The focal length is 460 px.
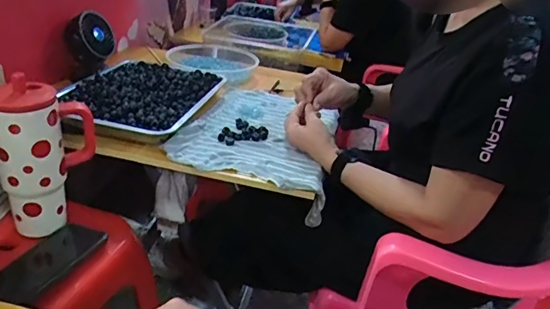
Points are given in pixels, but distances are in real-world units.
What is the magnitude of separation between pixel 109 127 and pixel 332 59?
968 millimetres

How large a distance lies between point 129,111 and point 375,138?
56.7 centimetres

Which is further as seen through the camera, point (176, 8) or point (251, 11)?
point (251, 11)

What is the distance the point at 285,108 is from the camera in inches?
42.64

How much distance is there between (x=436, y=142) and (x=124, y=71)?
680 mm

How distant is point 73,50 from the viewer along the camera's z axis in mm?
1052

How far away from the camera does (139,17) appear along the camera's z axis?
140.1 cm

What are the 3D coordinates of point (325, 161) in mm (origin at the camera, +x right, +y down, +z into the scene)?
(95, 14, 881)

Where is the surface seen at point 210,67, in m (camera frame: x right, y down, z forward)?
(-0.172, -0.230, 1.234)

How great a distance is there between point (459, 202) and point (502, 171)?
0.424 ft

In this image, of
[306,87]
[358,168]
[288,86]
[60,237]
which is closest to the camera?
[60,237]

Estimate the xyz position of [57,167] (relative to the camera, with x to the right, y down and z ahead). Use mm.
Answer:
(-330, 19, 704)

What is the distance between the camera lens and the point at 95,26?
106.9cm

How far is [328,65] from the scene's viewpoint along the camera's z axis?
1600 mm

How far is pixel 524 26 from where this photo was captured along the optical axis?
0.687m

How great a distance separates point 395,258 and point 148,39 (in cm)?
108.1

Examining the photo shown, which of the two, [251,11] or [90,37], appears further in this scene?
[251,11]

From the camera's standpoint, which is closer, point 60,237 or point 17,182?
point 17,182

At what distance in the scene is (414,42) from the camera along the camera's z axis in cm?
150.6

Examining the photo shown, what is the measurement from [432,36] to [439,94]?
0.124 m

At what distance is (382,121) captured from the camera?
3.523ft

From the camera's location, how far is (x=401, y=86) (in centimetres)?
81.8

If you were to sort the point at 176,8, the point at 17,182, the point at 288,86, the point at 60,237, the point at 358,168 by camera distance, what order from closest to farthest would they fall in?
the point at 17,182, the point at 60,237, the point at 358,168, the point at 288,86, the point at 176,8
